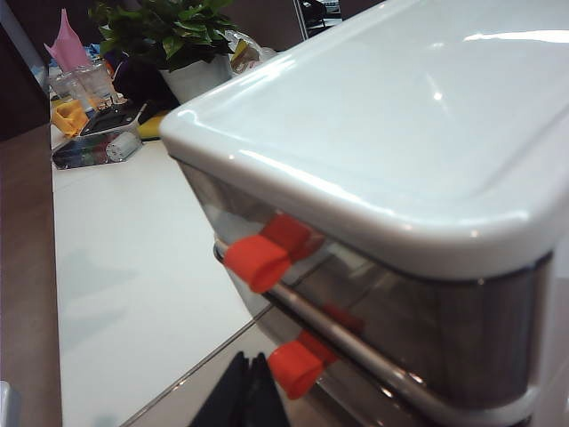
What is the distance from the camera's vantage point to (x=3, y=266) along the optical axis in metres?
2.044

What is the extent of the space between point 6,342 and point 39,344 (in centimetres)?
18.4

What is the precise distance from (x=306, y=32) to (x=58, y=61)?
40.52 inches

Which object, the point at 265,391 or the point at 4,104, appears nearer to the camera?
the point at 265,391

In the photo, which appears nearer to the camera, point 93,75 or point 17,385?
point 93,75

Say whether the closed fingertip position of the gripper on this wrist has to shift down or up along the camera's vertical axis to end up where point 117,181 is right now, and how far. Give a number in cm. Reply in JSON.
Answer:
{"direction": "up", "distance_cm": 9.4}

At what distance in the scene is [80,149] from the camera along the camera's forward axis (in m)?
0.873

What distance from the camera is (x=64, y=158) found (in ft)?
2.915

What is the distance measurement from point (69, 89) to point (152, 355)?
107.0 cm

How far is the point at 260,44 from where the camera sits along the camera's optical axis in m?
1.180

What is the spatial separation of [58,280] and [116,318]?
15.7 centimetres

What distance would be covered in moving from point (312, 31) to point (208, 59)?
0.511m

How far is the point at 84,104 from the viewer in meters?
1.113

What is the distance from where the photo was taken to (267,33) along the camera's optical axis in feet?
3.696

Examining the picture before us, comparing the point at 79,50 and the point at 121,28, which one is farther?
the point at 79,50

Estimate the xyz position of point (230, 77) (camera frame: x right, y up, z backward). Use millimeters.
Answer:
(-126, 287, -866)

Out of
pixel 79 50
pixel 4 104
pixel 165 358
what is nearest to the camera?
pixel 165 358

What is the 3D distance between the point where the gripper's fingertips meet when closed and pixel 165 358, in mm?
326

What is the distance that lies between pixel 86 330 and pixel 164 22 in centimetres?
55.7

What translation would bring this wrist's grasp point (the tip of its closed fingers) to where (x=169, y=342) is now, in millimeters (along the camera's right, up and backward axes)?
(-110, -92, -305)

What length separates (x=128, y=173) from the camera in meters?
0.780

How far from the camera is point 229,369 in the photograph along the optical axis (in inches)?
3.51

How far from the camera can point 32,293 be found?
177.1 cm

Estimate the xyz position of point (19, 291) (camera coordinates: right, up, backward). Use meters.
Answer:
(-1.211, -0.354, -1.816)

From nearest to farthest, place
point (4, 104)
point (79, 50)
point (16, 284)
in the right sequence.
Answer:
1. point (79, 50)
2. point (16, 284)
3. point (4, 104)

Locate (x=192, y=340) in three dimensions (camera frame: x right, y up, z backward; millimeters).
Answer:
(-95, -125, -395)
